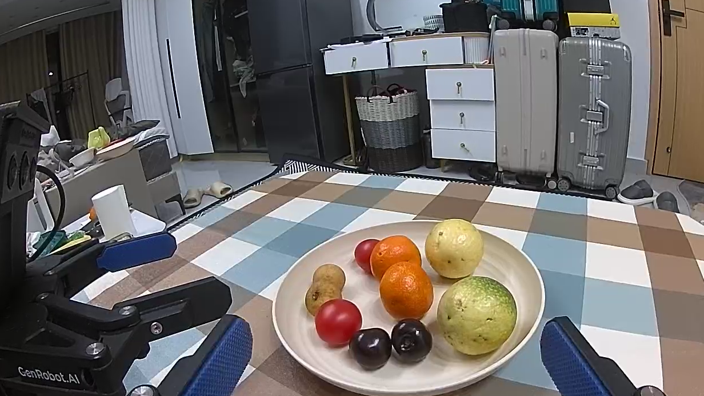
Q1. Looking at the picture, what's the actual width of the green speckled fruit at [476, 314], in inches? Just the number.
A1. 1.9

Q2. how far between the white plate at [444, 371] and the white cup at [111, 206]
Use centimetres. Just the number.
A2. 81.6

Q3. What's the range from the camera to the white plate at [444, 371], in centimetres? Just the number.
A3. 21.4

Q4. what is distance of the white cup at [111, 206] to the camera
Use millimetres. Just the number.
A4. 618

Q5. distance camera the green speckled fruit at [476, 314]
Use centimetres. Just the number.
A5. 20.1

